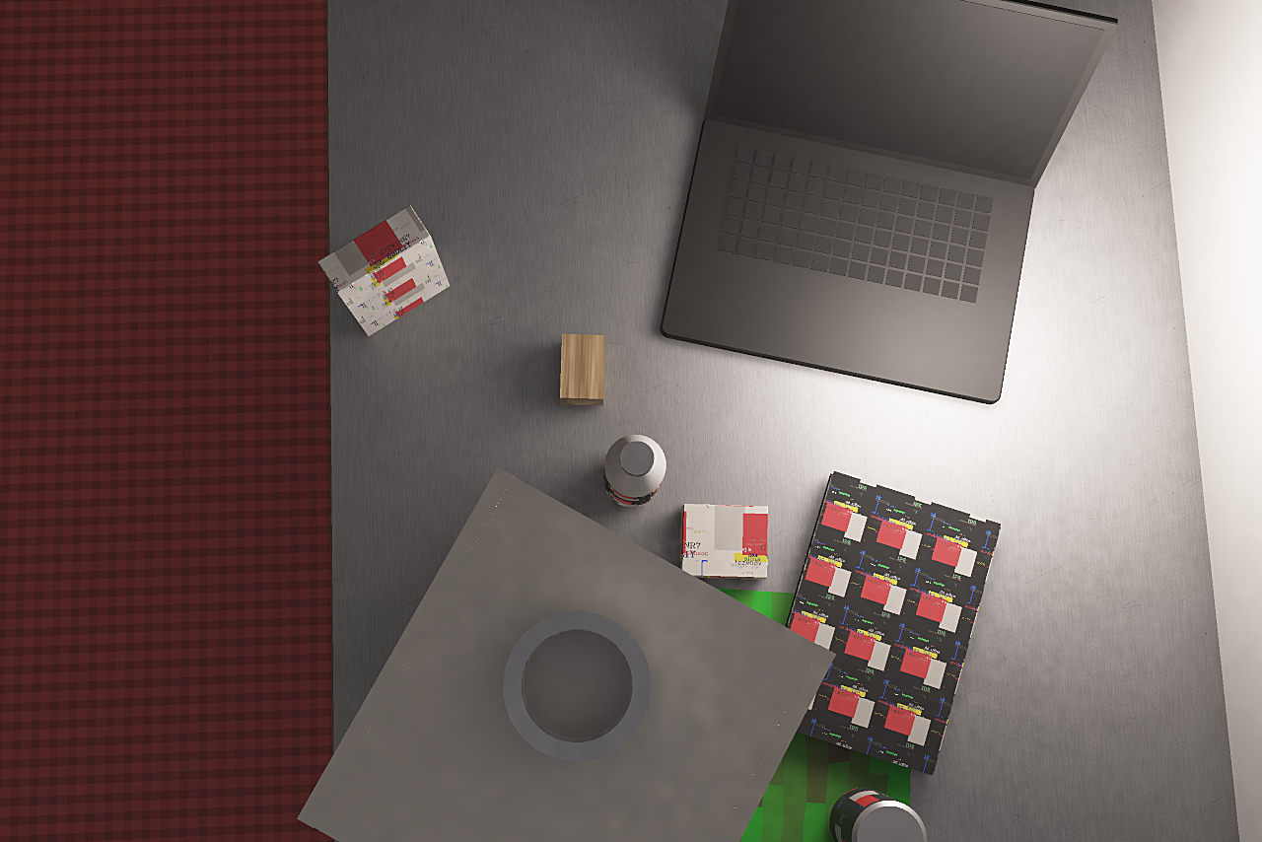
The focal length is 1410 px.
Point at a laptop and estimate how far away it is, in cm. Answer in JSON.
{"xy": [876, 182], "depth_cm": 143.0}
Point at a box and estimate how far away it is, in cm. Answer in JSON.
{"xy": [724, 541], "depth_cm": 135.1}
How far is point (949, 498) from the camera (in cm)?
139.5
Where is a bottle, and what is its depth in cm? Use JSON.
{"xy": [634, 470], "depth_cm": 123.0}
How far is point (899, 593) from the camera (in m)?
1.36
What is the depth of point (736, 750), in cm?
100.4
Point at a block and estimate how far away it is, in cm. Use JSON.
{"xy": [582, 370], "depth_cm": 136.4}
